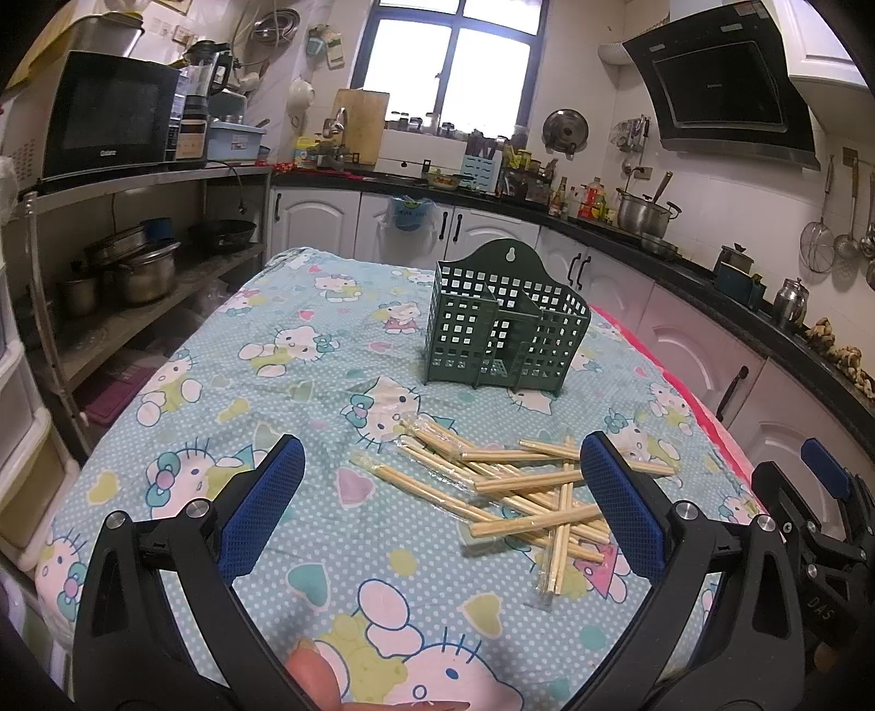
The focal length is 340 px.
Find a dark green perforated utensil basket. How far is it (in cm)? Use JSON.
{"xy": [502, 324], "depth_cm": 38.1}
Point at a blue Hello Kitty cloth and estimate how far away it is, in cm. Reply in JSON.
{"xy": [414, 611], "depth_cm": 15.6}
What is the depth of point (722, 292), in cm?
60.0
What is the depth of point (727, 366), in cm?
48.1
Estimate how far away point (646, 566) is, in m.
0.055
